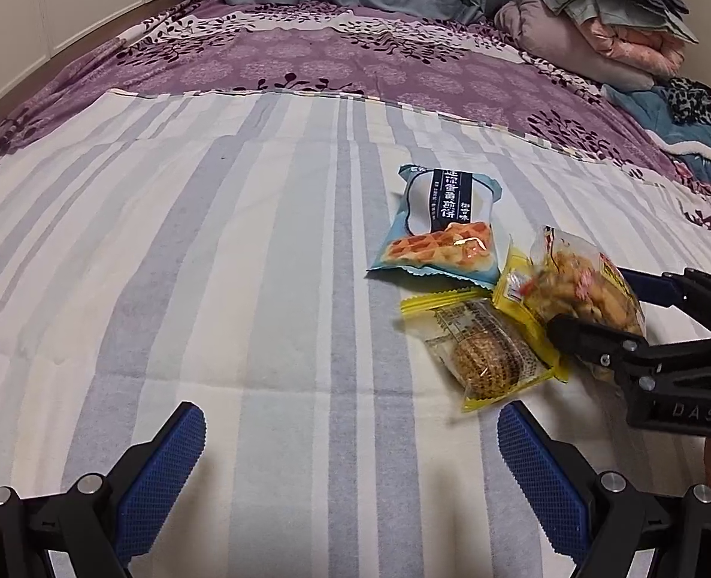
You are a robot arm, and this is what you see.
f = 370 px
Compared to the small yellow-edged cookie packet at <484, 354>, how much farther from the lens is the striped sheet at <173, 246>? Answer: 5.5 cm.
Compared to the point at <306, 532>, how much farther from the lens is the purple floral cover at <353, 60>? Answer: 52.3 cm.
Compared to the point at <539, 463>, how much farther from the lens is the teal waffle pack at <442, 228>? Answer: 13.3 cm.
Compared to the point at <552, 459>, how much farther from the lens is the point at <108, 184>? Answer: 18.5 cm.
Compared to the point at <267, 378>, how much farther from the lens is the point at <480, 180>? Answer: 6.9 cm.
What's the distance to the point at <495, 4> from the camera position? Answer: 103.8 cm.
